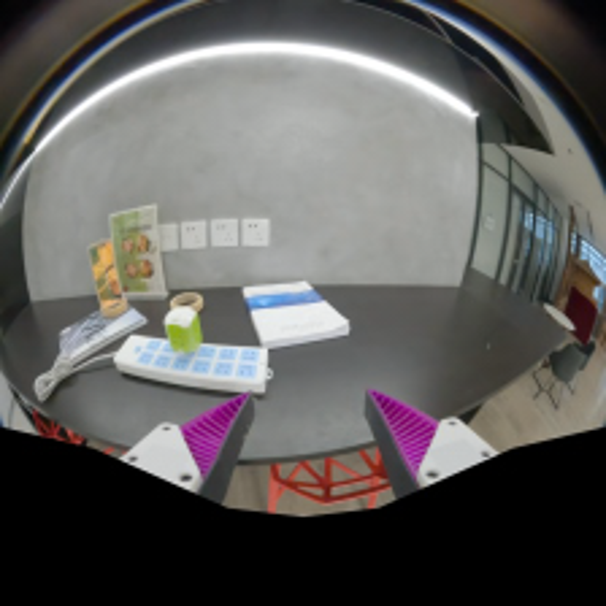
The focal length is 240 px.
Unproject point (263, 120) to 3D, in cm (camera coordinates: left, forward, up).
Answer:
(12.4, 56.8, 56.9)

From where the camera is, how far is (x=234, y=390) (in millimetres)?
380

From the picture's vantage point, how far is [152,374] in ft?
1.19

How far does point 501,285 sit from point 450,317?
2.907 ft

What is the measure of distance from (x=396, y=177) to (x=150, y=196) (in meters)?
0.85

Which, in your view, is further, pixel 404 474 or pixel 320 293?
pixel 320 293

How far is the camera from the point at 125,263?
62.2cm

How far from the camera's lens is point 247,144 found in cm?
59.7

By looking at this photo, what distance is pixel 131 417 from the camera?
0.927ft

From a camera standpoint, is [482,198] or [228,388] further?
[482,198]

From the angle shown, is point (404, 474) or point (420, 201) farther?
point (420, 201)

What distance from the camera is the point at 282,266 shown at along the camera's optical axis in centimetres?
79.4

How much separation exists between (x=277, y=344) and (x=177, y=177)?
60.3 cm

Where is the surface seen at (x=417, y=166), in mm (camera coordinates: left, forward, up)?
(-434, 709, 515)

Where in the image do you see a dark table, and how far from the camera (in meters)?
[407, 339], 0.560 meters

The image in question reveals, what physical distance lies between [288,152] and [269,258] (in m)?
0.36

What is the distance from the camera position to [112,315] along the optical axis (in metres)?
0.53

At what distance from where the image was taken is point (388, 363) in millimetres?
473
